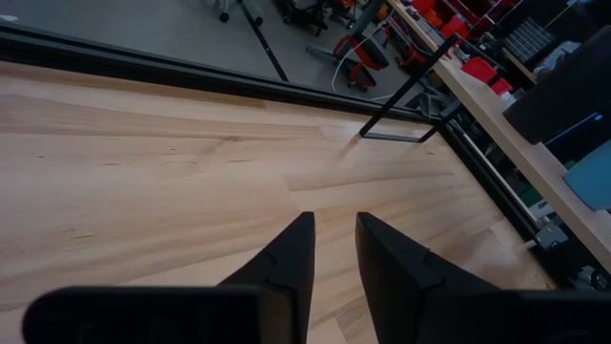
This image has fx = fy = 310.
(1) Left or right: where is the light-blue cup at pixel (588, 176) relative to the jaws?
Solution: Right
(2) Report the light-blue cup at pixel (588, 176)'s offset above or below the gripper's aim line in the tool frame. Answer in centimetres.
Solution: 6.6 cm down
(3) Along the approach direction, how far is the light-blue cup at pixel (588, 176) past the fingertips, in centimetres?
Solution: Roughly 23.5 cm
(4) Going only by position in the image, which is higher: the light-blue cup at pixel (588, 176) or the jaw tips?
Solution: The light-blue cup at pixel (588, 176)
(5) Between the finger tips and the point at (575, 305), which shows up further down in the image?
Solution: The point at (575, 305)
